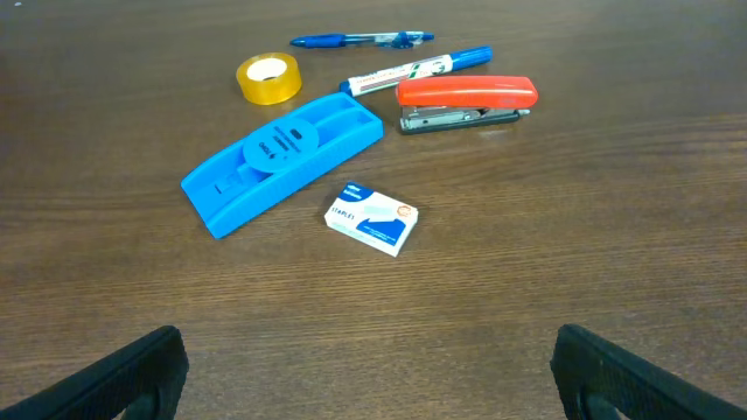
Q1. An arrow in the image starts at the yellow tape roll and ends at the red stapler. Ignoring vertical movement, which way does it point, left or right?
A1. right

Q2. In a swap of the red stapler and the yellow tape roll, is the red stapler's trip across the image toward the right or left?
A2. left

